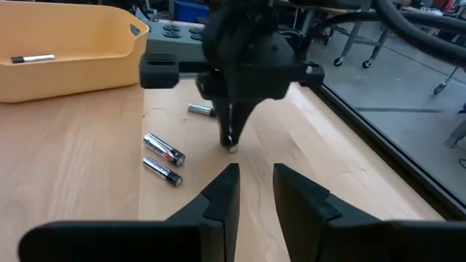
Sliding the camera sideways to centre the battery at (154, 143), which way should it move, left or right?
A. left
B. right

A

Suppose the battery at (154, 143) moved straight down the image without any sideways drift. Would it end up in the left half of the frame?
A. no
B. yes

B

